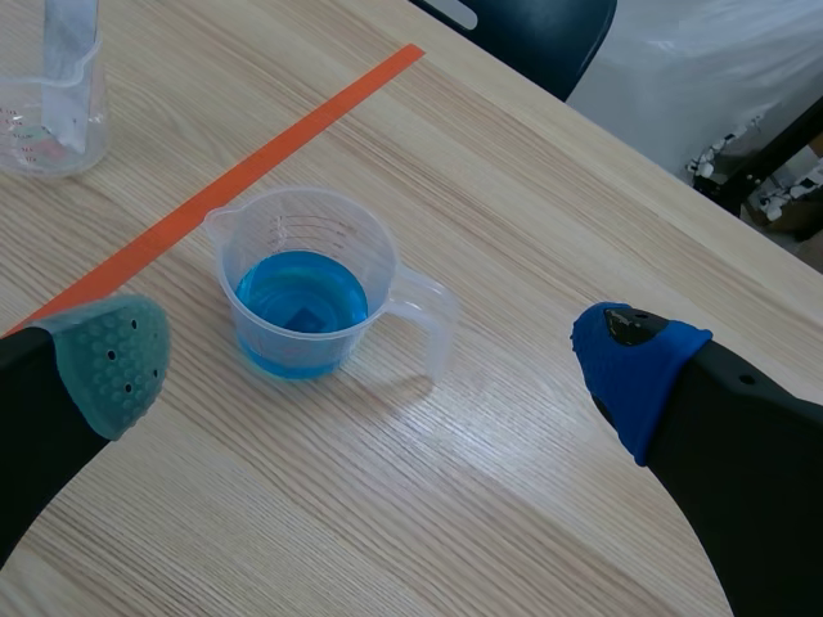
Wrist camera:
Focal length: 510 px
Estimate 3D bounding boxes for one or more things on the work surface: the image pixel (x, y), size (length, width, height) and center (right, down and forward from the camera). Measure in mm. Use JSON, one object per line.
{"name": "clear plastic measuring cup", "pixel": [297, 220], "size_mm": [153, 90, 86], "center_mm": [-38, -8, 311]}

